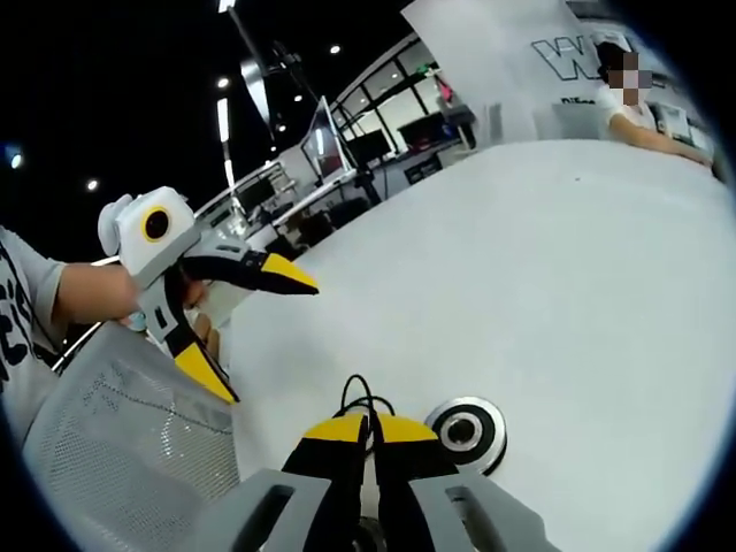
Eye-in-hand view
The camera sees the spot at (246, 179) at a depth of 138.3 inches.
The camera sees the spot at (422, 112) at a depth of 96.7 inches.
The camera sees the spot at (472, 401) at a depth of 4.0 inches.
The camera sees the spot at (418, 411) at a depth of 5.2 inches.
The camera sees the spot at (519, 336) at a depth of 5.4 inches.
